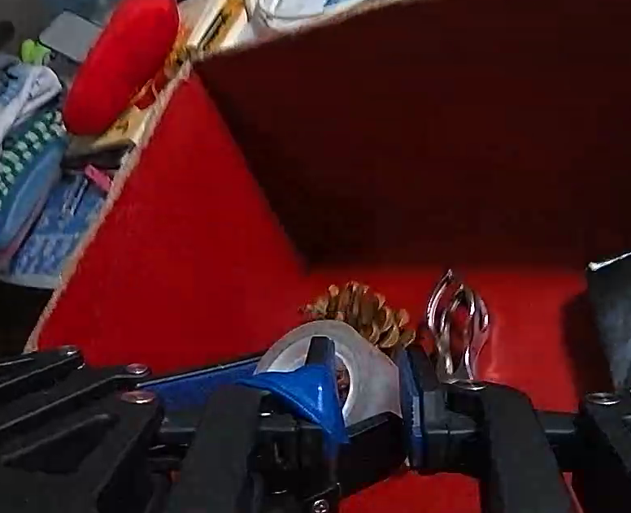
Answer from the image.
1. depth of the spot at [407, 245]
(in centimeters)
28.7 cm
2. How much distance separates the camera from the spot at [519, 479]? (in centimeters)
6.7 cm
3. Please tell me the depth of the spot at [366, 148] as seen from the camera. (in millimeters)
259 mm
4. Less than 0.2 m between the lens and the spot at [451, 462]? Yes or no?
Yes
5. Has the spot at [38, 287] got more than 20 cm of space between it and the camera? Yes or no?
Yes
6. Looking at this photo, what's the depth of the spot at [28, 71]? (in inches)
25.5 in
